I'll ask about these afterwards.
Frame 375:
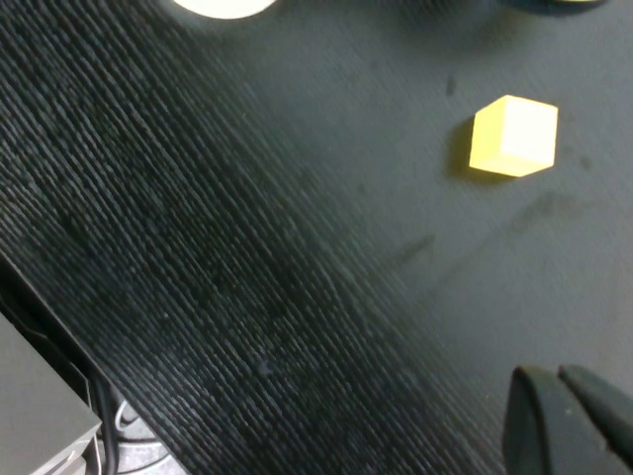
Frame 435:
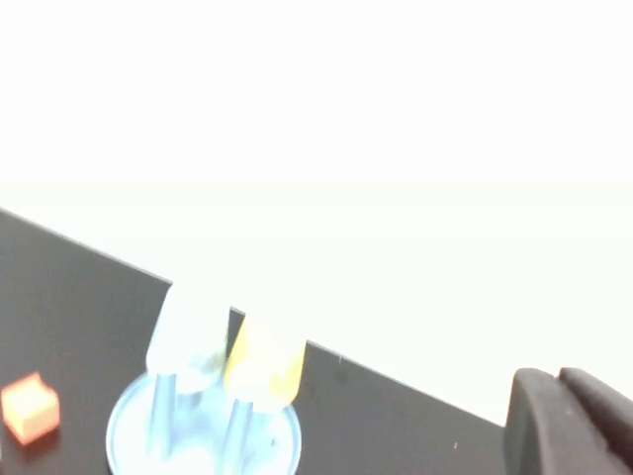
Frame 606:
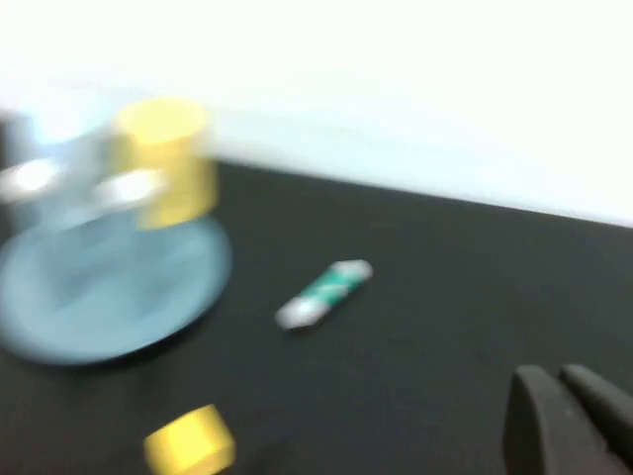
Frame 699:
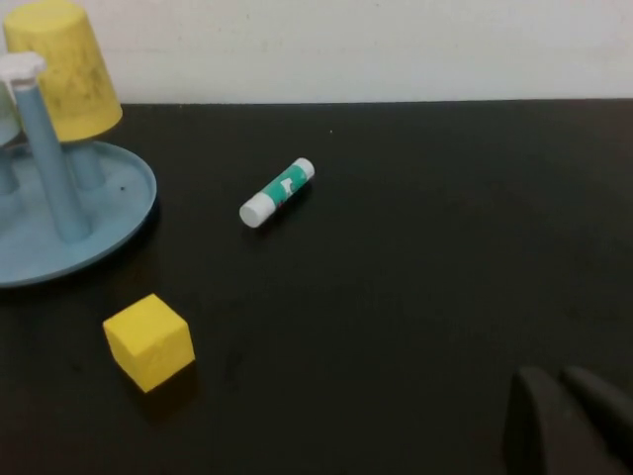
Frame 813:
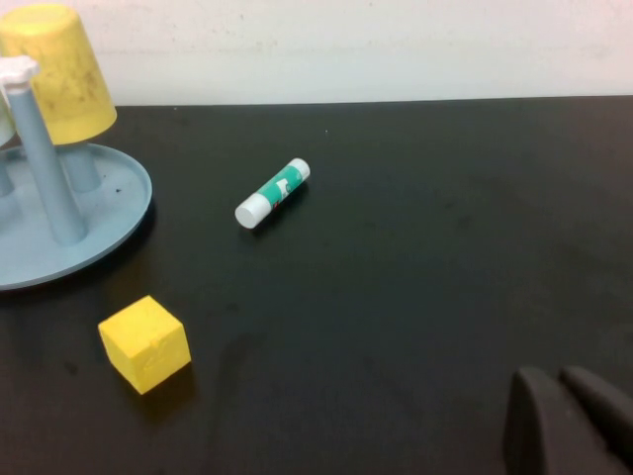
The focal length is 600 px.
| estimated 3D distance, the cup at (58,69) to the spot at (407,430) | 330 mm |
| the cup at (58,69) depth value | 417 mm |
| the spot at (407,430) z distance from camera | 324 mm |
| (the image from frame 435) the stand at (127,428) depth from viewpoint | 562 mm |
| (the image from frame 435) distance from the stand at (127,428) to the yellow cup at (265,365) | 172 mm |
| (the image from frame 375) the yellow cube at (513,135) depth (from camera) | 341 mm |
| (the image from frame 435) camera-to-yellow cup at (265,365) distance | 484 mm |
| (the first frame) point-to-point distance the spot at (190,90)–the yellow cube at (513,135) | 182 mm |
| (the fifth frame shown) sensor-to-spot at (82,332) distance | 378 mm |
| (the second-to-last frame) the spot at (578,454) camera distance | 81 mm |
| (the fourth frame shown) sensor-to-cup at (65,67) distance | 418 mm |
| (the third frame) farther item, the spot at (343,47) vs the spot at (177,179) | the spot at (343,47) |
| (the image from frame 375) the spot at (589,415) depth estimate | 94 mm |
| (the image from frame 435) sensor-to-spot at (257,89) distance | 590 mm |
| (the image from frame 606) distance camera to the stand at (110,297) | 509 mm |
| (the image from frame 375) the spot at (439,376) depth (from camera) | 351 mm |
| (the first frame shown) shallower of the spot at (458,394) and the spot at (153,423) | the spot at (153,423) |
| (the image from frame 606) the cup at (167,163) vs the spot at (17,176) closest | the spot at (17,176) |
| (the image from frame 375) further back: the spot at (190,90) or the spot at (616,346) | the spot at (616,346) |
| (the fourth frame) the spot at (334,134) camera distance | 567 mm |
